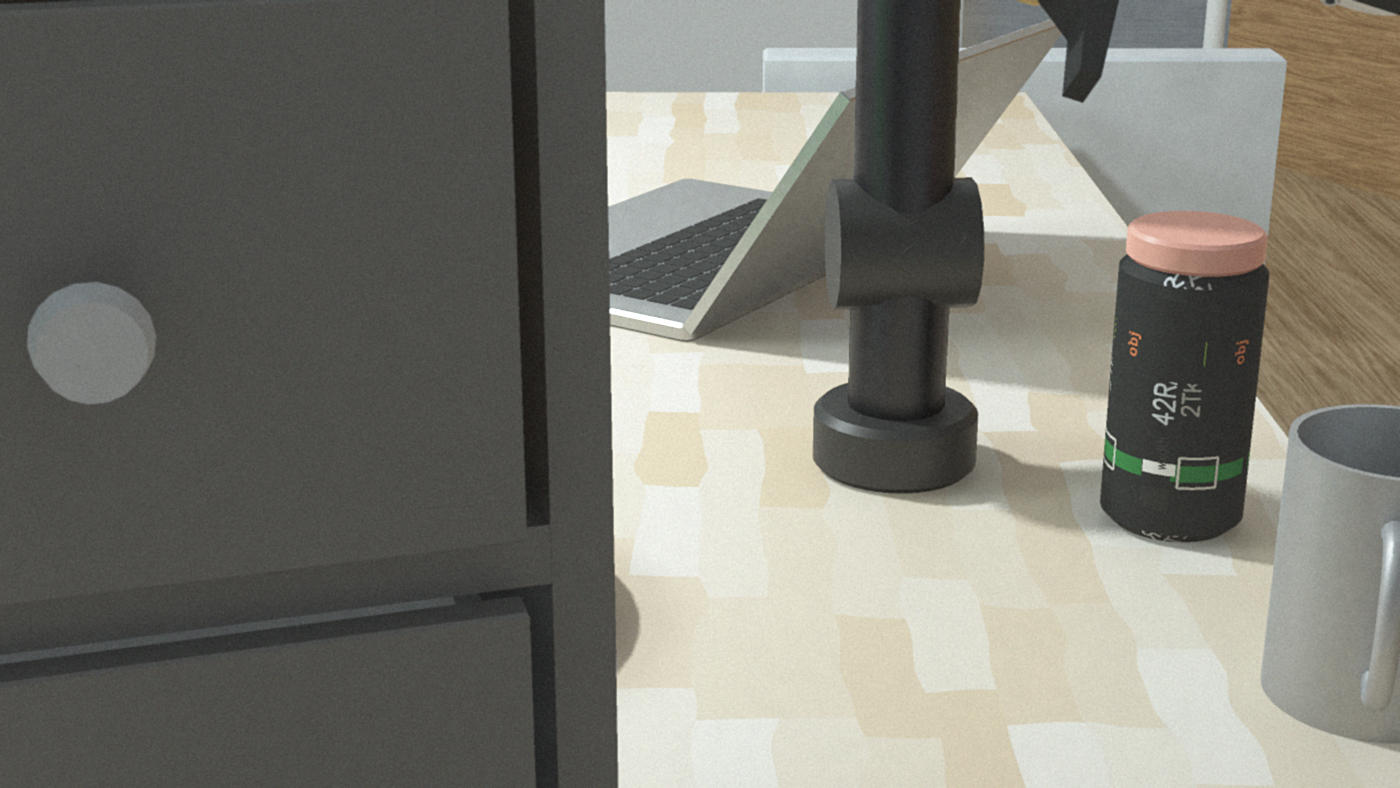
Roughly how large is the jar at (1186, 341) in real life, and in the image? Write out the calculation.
True span ~ 16.0 cm
Edge pixels: (1165, 540), (1200, 212)
Span in pixels = sqrt((1200 - 1165)**2 + (540 - 212)**2) = 330 px
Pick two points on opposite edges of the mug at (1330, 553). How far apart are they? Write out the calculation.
True span ~ 13.4 cm
Edge pixels: (1330, 407), (1330, 733)
Span in pixels = 733 - 407 = 326 px
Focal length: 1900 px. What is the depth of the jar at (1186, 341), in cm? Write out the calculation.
Distance = focal length * true span / span in pixels = 1900 * 16.0 / 330 = 92.1 cm
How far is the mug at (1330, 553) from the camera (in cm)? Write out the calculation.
Distance = focal length * true span / span in pixels = 1900 * 13.4 / 326 = 78.1 cm
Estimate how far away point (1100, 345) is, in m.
1.209
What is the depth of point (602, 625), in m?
0.530
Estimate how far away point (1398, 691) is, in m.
0.749
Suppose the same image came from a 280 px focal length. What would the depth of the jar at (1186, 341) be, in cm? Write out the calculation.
Distance = focal length * true span / span in pixels = 280 * 16.0 / 330 = 13.6 cm
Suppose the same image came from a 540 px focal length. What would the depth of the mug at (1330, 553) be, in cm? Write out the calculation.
Distance = focal length * true span / span in pixels = 540 * 13.4 / 326 = 22.2 cm
